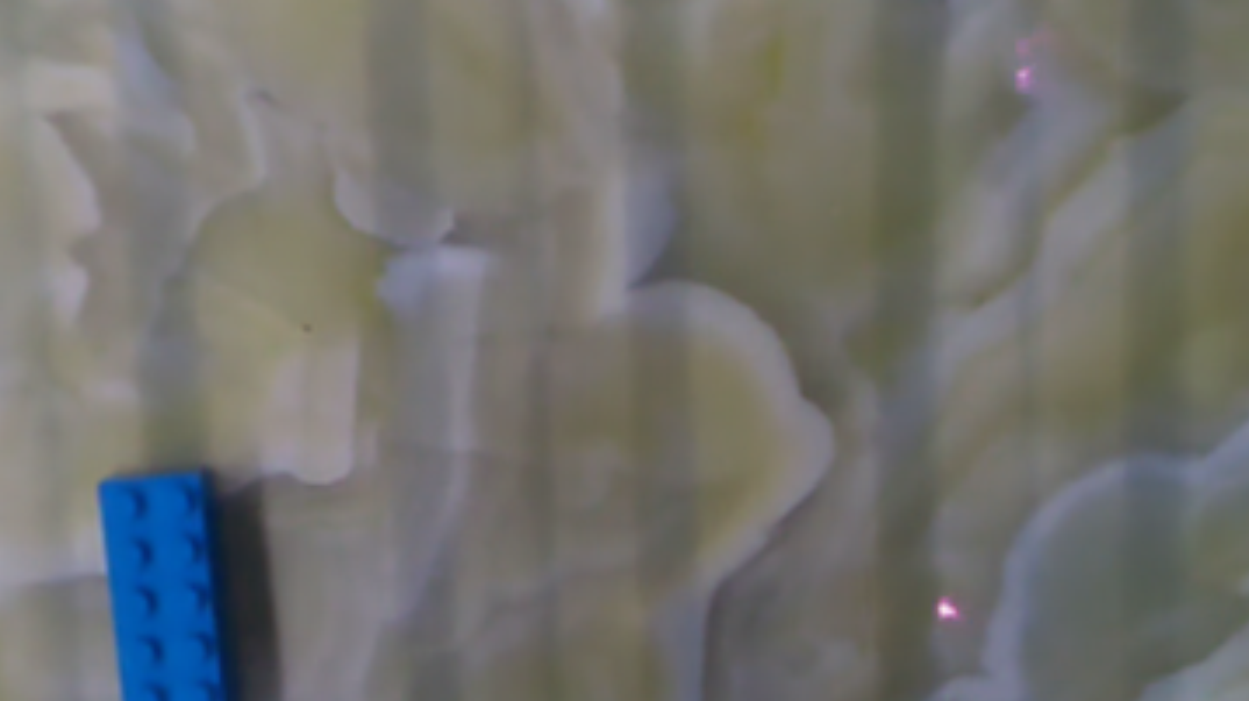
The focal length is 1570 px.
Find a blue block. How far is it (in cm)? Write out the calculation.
Location: (158, 521)
Edge pixels: (117, 627), (221, 616)
Size in pixels = √((221 - 117)² + (627 - 616)²) = 105 px
Real size ≈ 1.7 cm
Distance = focal length × real size / size in pixels = 1570 × 1.7 / 105 = 25.4 cm
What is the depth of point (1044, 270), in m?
0.255
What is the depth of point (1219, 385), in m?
0.258
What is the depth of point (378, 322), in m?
0.255
